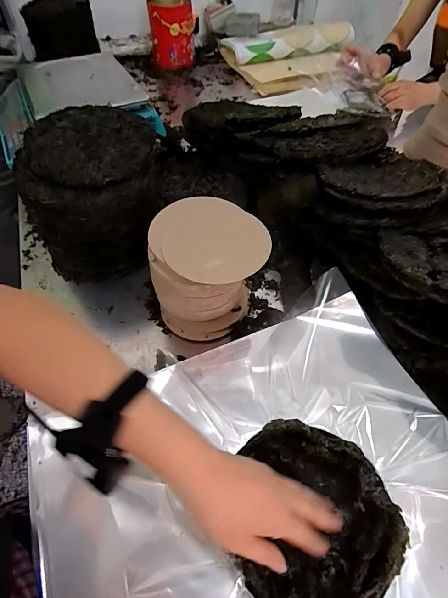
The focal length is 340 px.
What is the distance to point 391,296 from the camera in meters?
0.51

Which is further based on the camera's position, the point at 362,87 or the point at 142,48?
the point at 142,48

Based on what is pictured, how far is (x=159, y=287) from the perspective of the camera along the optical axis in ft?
1.56

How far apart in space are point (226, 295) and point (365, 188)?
0.27 m

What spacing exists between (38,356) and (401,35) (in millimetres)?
1402

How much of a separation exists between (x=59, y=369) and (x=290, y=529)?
9.36 inches

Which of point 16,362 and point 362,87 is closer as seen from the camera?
point 16,362

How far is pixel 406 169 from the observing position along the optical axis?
1.817 feet

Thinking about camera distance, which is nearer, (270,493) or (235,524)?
(235,524)

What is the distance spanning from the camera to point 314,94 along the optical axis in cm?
99.0

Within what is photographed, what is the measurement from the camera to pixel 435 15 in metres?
1.04

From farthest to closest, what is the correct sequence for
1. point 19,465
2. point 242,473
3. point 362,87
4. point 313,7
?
1. point 313,7
2. point 19,465
3. point 362,87
4. point 242,473

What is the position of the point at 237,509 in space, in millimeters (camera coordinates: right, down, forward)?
(11, 171, 278)

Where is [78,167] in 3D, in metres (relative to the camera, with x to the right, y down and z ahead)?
(-0.216, -0.195, 0.506)

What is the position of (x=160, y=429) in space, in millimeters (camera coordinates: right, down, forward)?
(-53, 108, 282)

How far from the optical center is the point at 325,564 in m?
0.34

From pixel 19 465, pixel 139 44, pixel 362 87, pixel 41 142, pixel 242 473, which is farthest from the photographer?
pixel 139 44

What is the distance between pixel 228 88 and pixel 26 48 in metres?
0.65

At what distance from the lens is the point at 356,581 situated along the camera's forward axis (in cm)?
30.5

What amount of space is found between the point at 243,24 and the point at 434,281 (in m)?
1.31

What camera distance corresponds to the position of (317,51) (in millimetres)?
1316

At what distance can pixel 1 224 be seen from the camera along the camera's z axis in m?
1.18

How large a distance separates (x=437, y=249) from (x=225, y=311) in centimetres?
31.4
